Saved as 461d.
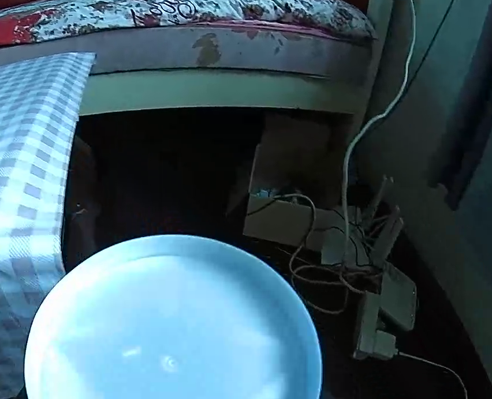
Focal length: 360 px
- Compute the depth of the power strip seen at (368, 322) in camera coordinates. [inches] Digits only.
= 25.5
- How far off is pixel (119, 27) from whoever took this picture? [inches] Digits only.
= 25.0
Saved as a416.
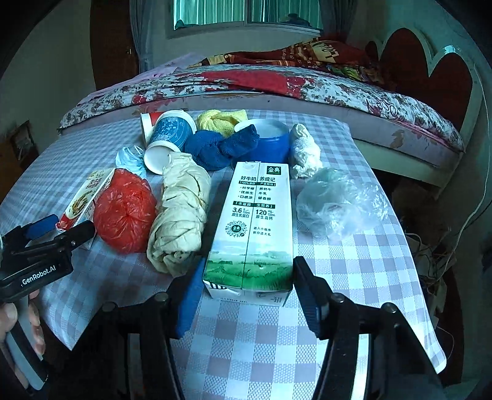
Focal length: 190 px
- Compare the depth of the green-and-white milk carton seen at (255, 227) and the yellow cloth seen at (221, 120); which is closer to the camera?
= green-and-white milk carton
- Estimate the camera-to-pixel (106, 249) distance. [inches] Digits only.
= 6.2
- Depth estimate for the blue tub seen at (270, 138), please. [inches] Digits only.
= 7.9
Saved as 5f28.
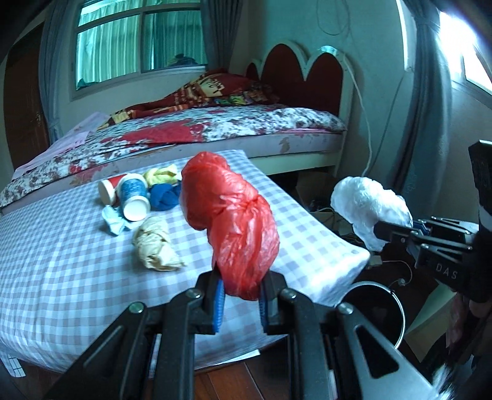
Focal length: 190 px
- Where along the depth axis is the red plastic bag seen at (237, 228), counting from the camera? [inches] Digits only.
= 3.7
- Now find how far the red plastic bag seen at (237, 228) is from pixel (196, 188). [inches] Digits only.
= 1.3
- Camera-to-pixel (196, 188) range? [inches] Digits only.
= 4.2
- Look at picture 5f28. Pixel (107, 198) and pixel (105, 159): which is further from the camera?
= pixel (105, 159)
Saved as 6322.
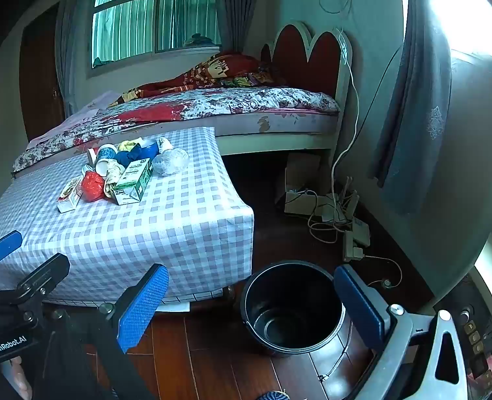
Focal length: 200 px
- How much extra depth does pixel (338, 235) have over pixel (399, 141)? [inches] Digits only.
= 14.3
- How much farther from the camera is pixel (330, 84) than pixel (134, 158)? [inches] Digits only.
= 18.7
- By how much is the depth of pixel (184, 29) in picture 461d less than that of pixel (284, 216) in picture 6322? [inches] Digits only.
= 11.8
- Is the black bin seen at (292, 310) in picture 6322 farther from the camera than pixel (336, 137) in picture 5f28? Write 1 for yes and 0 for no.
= 0
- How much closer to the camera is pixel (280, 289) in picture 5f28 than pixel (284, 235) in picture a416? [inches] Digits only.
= 1.4
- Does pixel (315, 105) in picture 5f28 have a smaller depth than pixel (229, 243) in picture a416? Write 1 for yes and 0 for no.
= 0
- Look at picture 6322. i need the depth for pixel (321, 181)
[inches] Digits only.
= 41.5
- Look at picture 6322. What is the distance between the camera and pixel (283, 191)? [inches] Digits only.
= 38.8
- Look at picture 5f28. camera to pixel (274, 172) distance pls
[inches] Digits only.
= 34.7
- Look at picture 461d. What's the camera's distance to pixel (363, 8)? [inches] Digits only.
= 33.1
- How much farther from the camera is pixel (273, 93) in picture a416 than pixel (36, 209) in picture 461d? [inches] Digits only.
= 8.5
